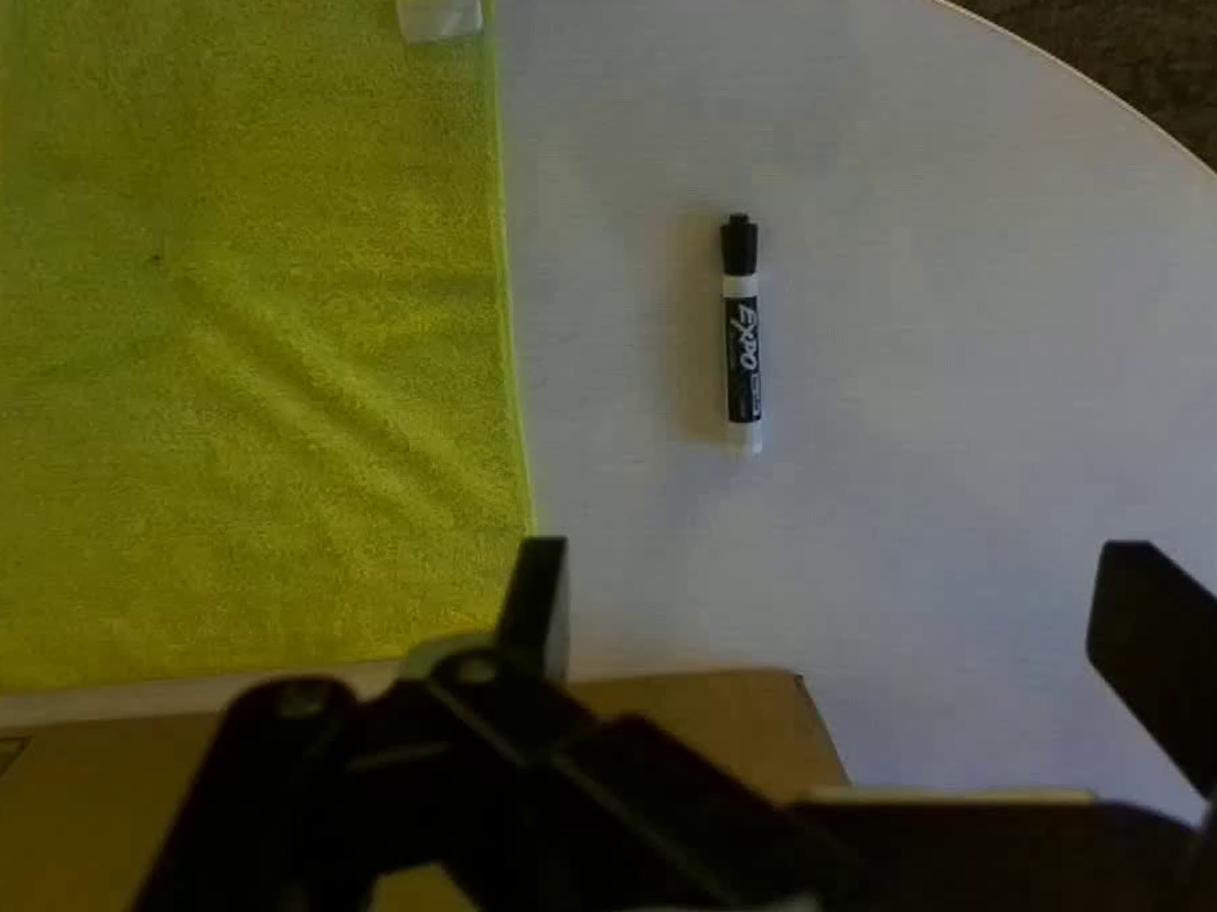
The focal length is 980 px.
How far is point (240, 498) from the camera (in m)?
0.502
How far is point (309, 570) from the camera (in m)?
0.519
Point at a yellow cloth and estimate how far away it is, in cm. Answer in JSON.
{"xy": [190, 284], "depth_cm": 46.4}
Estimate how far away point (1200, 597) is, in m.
0.136
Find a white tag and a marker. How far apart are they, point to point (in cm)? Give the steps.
White tag: at (440, 12), depth: about 43.7 cm
Marker: at (742, 349), depth: about 49.1 cm
Offset in the image plane: about 20.2 cm
Depth offset = 49.1 - 43.7 = 5.4 cm
Straight-line distance = sqrt(offset in the image plane^2 + depth offset^2) = sqrt(20.2^2 + 5.4^2) = 20.9 cm
